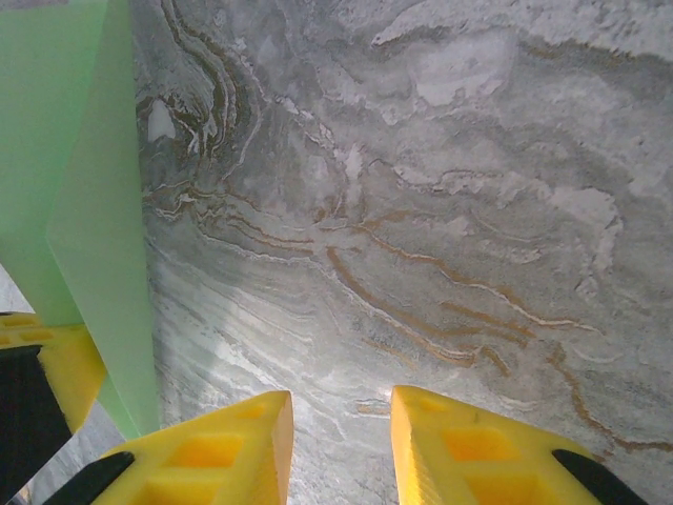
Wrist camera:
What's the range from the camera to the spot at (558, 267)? Around 90 millimetres.
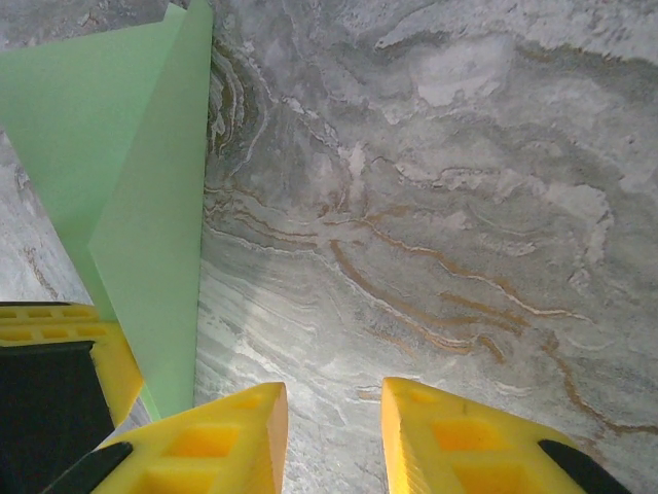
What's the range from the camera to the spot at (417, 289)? Around 115 millimetres.
